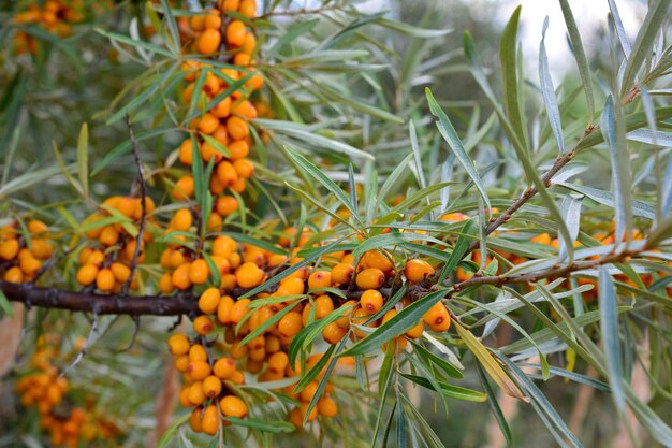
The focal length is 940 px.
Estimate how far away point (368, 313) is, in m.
0.30
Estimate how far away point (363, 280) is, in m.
0.30
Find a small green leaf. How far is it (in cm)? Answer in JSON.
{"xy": [395, 324], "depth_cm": 27.8}
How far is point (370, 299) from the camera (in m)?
0.30
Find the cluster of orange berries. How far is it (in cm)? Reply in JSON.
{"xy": [283, 329], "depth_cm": 32.0}
